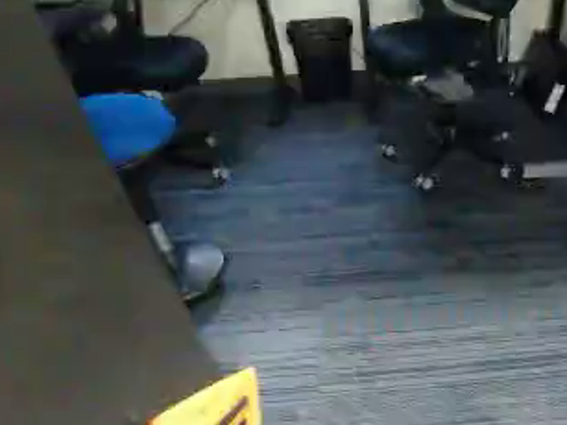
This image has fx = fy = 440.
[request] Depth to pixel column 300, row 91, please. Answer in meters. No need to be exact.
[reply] About 3.0 meters.
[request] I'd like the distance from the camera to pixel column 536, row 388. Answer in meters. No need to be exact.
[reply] About 1.0 meters.
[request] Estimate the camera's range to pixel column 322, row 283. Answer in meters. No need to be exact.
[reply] About 1.5 meters.
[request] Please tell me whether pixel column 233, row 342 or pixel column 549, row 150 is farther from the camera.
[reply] Pixel column 549, row 150.
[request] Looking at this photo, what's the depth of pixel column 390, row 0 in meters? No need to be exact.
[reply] About 2.7 meters.
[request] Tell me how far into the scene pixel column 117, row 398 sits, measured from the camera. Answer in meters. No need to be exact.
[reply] About 0.6 meters.
